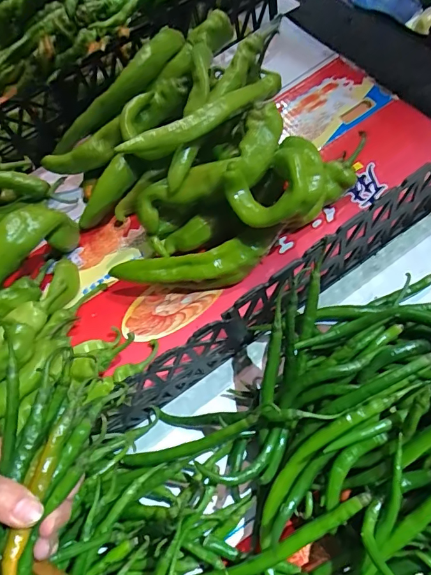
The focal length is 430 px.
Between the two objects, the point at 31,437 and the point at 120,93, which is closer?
the point at 31,437

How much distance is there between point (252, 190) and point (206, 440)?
0.287 meters

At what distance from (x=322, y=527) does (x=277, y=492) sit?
0.044 metres

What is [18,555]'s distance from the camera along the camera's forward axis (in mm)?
254

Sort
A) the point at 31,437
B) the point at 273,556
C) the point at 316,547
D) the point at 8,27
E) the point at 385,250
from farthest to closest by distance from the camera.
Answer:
the point at 8,27 > the point at 385,250 > the point at 316,547 > the point at 273,556 > the point at 31,437

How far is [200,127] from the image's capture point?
1.586 ft

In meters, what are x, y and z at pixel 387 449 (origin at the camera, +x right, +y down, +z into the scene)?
(0.141, 0.133, 0.352)

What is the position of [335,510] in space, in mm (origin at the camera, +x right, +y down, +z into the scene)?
(97, 181, 349)

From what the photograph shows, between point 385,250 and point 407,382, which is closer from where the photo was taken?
point 407,382

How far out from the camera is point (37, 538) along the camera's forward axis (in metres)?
0.270

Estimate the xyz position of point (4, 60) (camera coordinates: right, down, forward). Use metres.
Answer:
(-0.390, -0.420, 0.795)

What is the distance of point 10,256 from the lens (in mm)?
512

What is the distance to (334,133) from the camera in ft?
1.947

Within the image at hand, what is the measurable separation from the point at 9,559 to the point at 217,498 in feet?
0.683

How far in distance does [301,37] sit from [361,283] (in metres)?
0.481

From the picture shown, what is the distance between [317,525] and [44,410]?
23.4 centimetres

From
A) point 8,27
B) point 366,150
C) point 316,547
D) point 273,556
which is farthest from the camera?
point 8,27

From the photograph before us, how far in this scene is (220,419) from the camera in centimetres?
41.9

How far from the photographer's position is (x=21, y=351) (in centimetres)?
46.0

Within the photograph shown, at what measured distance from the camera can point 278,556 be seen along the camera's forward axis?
1.142ft

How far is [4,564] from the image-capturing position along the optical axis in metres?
0.252

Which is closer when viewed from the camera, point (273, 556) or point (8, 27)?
point (273, 556)

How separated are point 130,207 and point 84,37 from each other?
1.208ft
